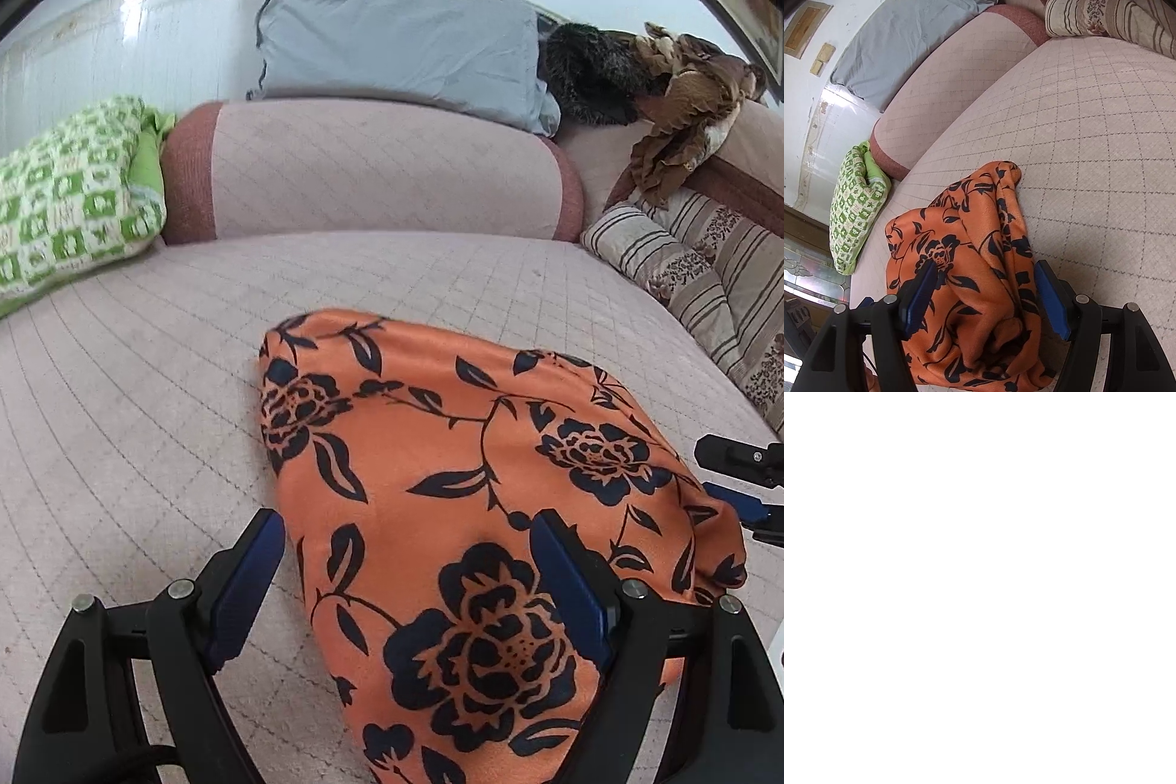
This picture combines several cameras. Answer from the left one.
| the pink quilted seat located at (104, 435) / the point at (212, 563) distance | 20.2 cm |
| the point at (673, 530) depth | 13.8 cm |
| further back: the pink quilted seat located at (104, 435) or the pink bolster located at (370, 169) | The pink bolster |
| depth of the point at (450, 364) | 22.2 cm |
| proximity winner the point at (444, 496) vs the point at (654, 316) | The point at (444, 496) |
| the pink bolster located at (370, 169) distance from the point at (568, 292) | 34.3 cm |
